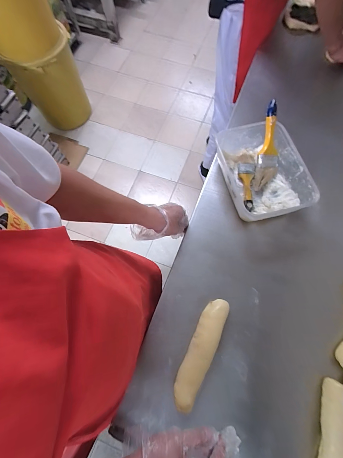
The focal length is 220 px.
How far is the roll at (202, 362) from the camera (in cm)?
46.8
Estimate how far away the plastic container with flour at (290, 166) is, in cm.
59.0
